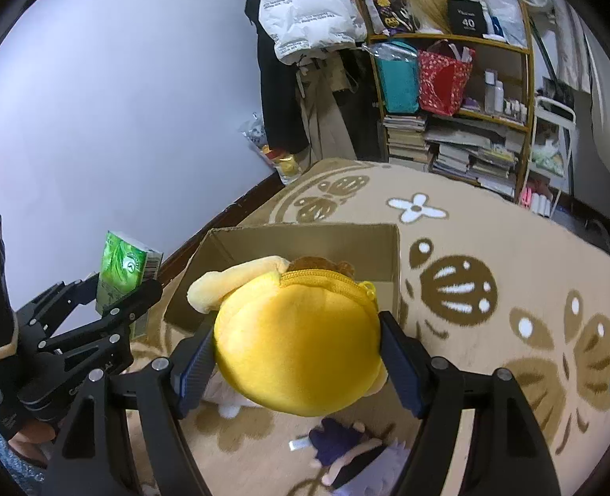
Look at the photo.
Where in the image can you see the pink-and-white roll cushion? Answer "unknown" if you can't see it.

unknown

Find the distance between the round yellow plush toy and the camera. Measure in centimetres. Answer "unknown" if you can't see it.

The camera sees the round yellow plush toy at a depth of 9.1 cm.

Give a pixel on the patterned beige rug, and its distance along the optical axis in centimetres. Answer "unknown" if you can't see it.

(498, 233), 31.6 cm

